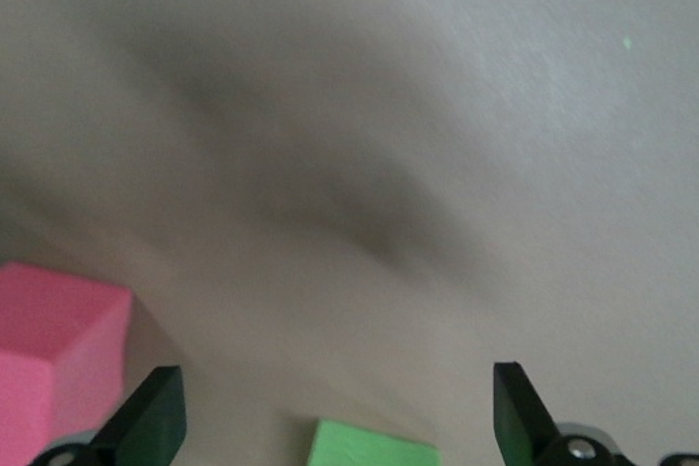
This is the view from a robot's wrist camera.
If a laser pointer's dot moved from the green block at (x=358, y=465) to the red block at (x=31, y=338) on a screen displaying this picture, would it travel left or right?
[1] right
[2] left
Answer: 2
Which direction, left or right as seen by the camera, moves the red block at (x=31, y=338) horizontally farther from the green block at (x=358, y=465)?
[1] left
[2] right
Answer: 1
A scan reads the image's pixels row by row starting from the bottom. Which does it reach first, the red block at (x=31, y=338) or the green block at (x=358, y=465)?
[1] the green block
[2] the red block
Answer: 1
